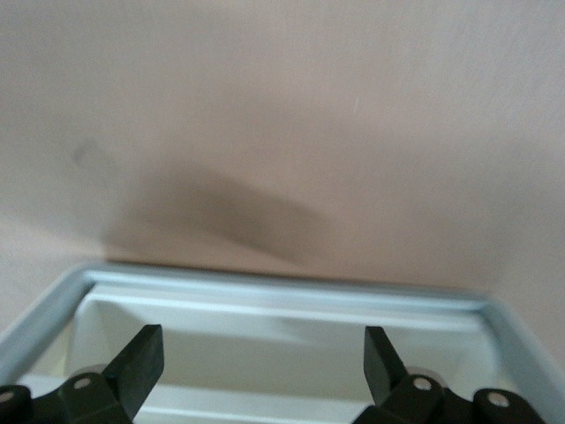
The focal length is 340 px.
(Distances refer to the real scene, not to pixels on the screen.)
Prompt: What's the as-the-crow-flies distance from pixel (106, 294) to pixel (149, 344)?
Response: ~96 millimeters

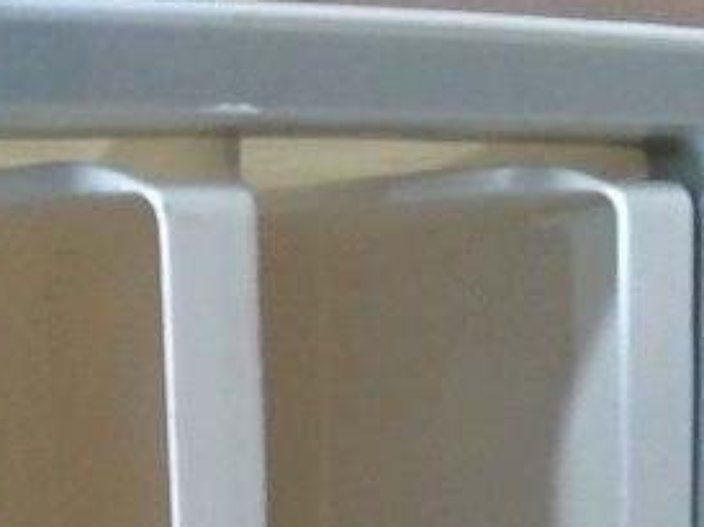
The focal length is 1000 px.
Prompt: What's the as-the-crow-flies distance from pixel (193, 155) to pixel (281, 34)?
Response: ~18 millimeters

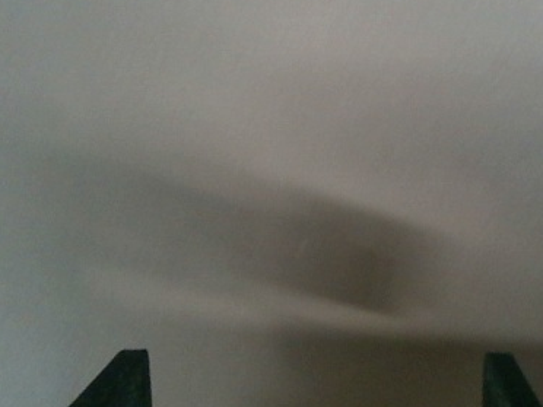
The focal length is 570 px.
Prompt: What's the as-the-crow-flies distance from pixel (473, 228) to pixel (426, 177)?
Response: ~23 millimeters

